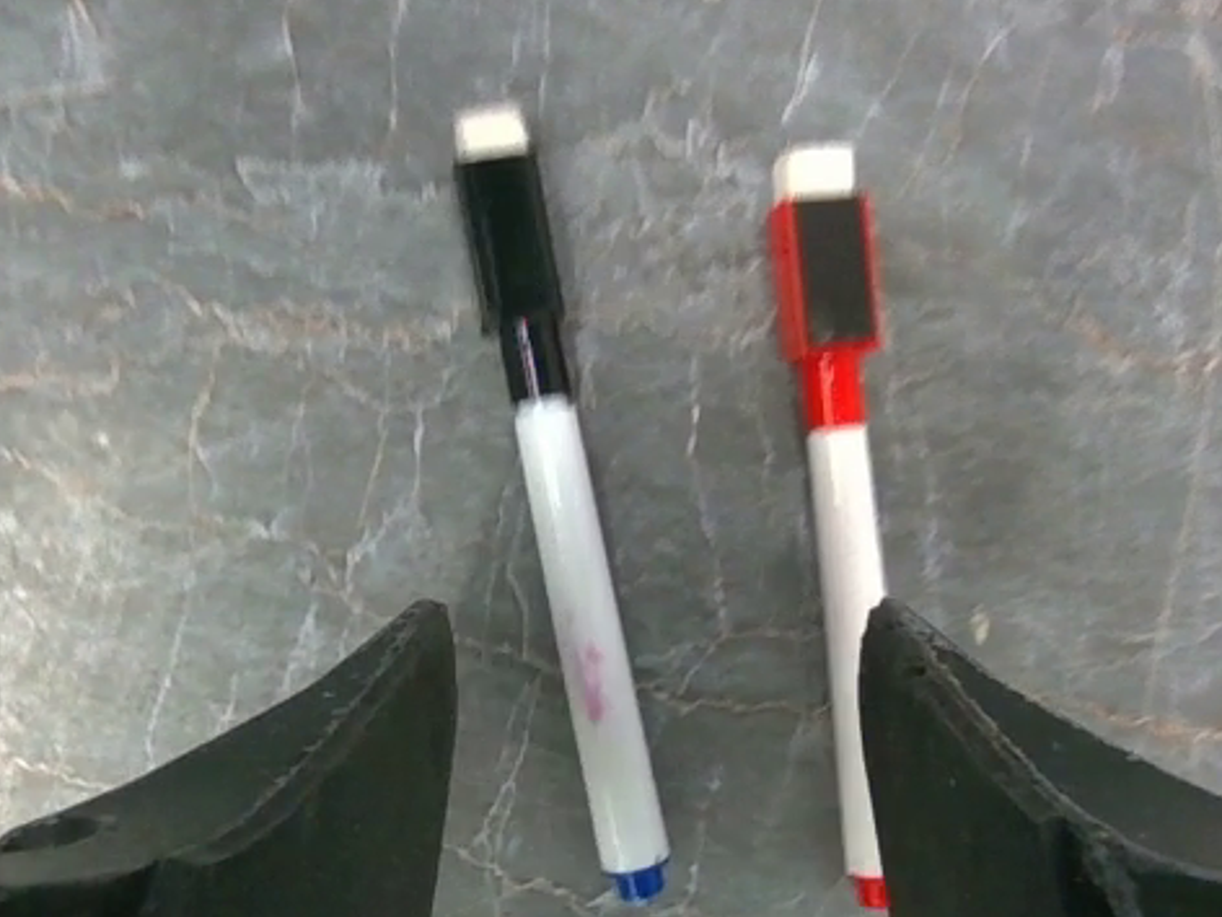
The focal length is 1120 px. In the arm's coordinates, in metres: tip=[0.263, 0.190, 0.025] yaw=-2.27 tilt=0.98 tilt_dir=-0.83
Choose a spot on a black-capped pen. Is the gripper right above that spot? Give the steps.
Black-capped pen: pixel (578, 622)
Going straight down, the gripper lands at: (637, 617)
Error right in the image ≈ -0.010 m
Error up in the image ≈ -0.001 m
Image right, in the arm's axes = (cos(yaw), sin(yaw)) = (cos(-2.27), sin(-2.27)) = (-0.644, -0.765)
Image up, in the arm's axes = (-sin(yaw), cos(yaw)) = (0.765, -0.644)
Move = error right × image right + error up × image up = -0.010 × (-0.644, -0.765) + (-0.001) × (0.765, -0.644) = (0.006, 0.008) m
New position = tip + move = (0.263, 0.190) + (0.006, 0.008) = (0.269, 0.198) m
Length of the move = √(0.006² + 0.008²) = 0.010 m
Lined up (within 0.02 m)? 0.010 < 0.02, so yes
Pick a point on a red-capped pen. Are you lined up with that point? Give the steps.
Red-capped pen: pixel (842, 519)
Going straight down, the gripper lands at: (637, 617)
Error right in the image ≈ 0.030 m
Error up in the image ≈ 0.014 m
Image right, in the arm's axes = (cos(yaw), sin(yaw)) = (cos(-2.27), sin(-2.27)) = (-0.644, -0.765)
Image up, in the arm's axes = (-sin(yaw), cos(yaw)) = (0.765, -0.644)
Move = error right × image right + error up × image up = 0.030 × (-0.644, -0.765) + 0.014 × (0.765, -0.644) = (-0.009, -0.032) m
New position = tip + move = (0.263, 0.190) + (-0.009, -0.032) = (0.254, 0.158) m
Length of the move = √((-0.009)² + (-0.032)²) = 0.033 m
Lined up (within 0.02 m)? 0.033 ≥ 0.02, so no
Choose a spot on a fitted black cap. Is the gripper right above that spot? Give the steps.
Fitted black cap: pixel (508, 244)
Going straight down, the gripper lands at: (637, 617)
Error right in the image ≈ -0.020 m
Error up in the image ≈ 0.052 m
Image right, in the arm's axes = (cos(yaw), sin(yaw)) = (cos(-2.27), sin(-2.27)) = (-0.644, -0.765)
Image up, in the arm's axes = (-sin(yaw), cos(yaw)) = (0.765, -0.644)
Move = error right × image right + error up × image up = -0.020 × (-0.644, -0.765) + 0.052 × (0.765, -0.644) = (0.053, -0.018) m
New position = tip + move = (0.263, 0.190) + (0.053, -0.018) = (0.316, 0.172) m
Length of the move = √(0.053² + (-0.018)²) = 0.056 m
Lined up (within 0.02 m)? 0.056 ≥ 0.02, so no
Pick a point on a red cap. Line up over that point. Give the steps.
Red cap: pixel (829, 286)
Going straight down, the gripper lands at: (637, 617)
Error right in the image ≈ 0.026 m
Error up in the image ≈ 0.048 m
Image right, in the arm's axes = (cos(yaw), sin(yaw)) = (cos(-2.27), sin(-2.27)) = (-0.644, -0.765)
Image up, in the arm's axes = (-sin(yaw), cos(yaw)) = (0.765, -0.644)
Move = error right × image right + error up × image up = 0.026 × (-0.644, -0.765) + 0.048 × (0.765, -0.644) = (0.020, -0.051) m
New position = tip + move = (0.263, 0.190) + (0.020, -0.051) = (0.283, 0.139) m
Length of the move = √(0.020² + (-0.051)²) = 0.055 m
Lined up before moving (within 0.02 m)? 0.055 ≥ 0.02, so no
